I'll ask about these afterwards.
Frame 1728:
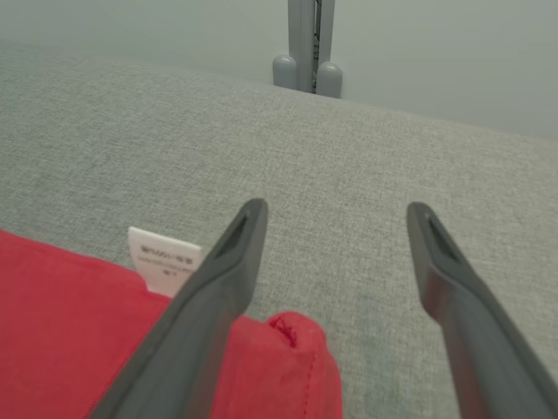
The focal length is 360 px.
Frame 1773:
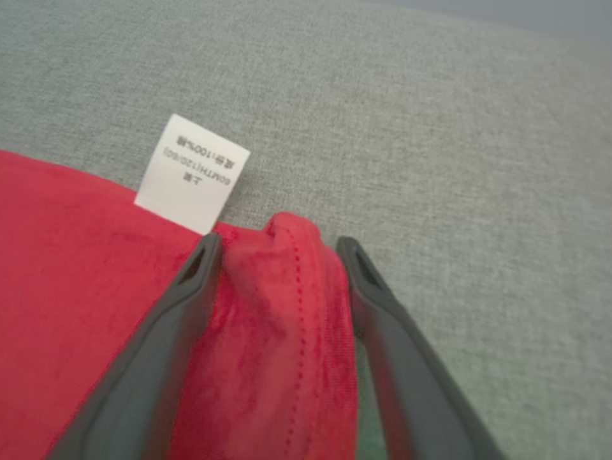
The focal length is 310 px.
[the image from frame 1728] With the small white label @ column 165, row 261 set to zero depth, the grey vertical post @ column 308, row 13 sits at 36.0 cm.
